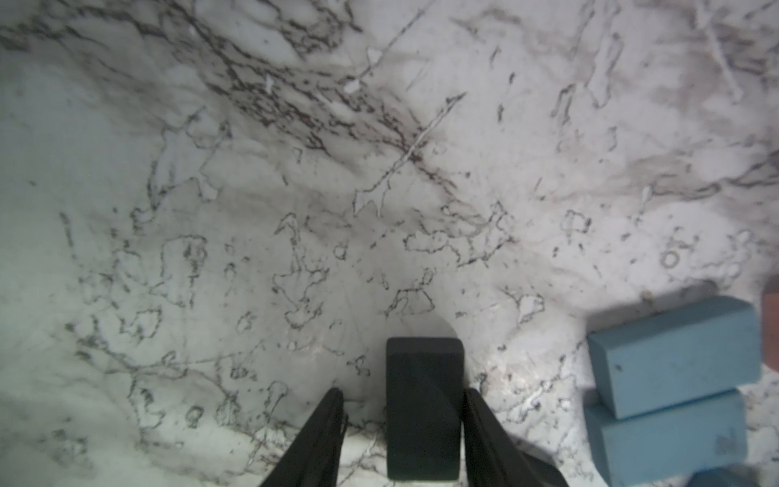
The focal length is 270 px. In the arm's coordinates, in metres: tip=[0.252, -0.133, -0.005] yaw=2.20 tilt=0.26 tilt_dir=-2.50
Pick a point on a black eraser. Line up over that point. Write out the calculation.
Black eraser: pixel (423, 405)
Going straight down, the gripper lands at: (398, 401)
Offset right in the picture ≈ 0.008 m
Offset up in the picture ≈ 0.007 m
Picture right, in the arm's axes = (cos(yaw), sin(yaw)) = (cos(2.20), sin(2.20)) = (-0.589, 0.808)
Picture up, in the arm's axes = (-sin(yaw), cos(yaw)) = (-0.808, -0.589)
Move = offset right * picture right + offset up * picture up = 0.008 * (-0.589, 0.808) + 0.007 * (-0.808, -0.589) = (-0.010, 0.002) m
Goal = tip + move = (0.252, -0.133) + (-0.010, 0.002) = (0.242, -0.131) m
Distance to move = sqrt((-0.010)^2 + 0.002^2) = 0.010 m
Lined up to begin with (within 0.02 m)? 0.010 < 0.02, so yes
